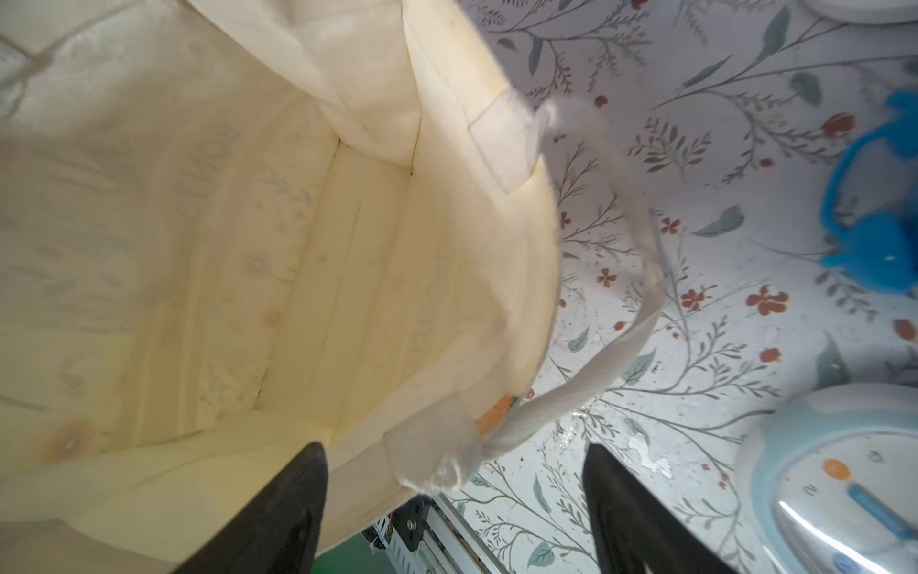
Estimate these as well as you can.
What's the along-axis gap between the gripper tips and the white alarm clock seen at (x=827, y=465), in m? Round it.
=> About 0.05 metres
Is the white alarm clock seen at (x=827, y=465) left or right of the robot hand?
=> Right
